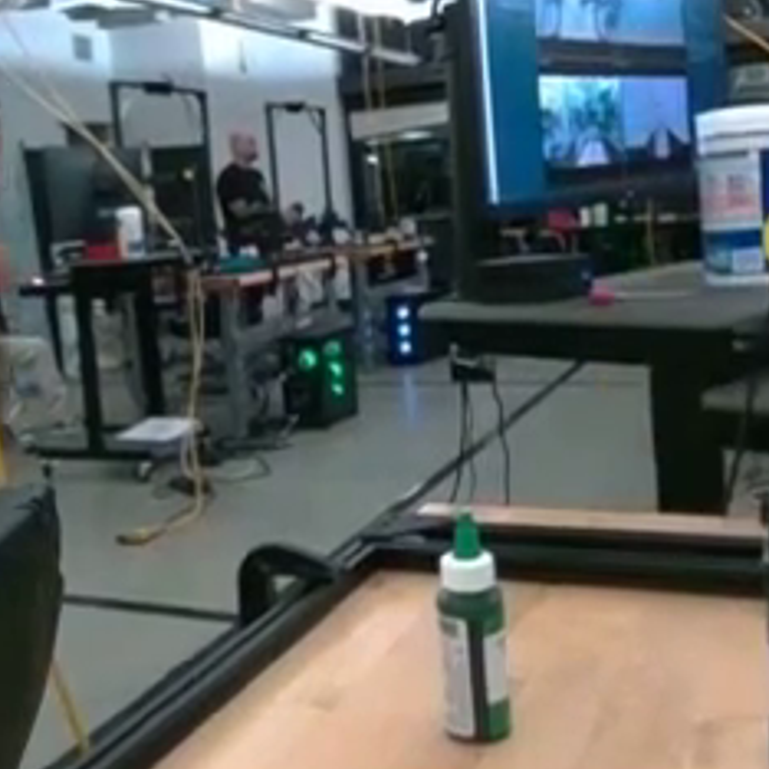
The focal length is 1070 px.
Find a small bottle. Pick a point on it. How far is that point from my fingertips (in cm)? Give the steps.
Where the fingertips would meet: pixel (407, 501), depth: about 11.0 cm
Small bottle: pixel (471, 599), depth: about 55.1 cm
Ahead = object depth - fingertip depth = 55.1 - 11.0 = 44.1 cm
Right of the fingertips: about 7.4 cm
Down from the fingertips: about 12.8 cm
Distance = sqrt(ahead^2 + right^2 + down^2) = sqrt(44.1^2 + 7.4^2 + 12.8^2) = 46.5 cm
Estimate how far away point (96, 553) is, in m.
3.49
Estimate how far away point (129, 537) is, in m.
3.62
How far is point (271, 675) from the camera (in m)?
0.66
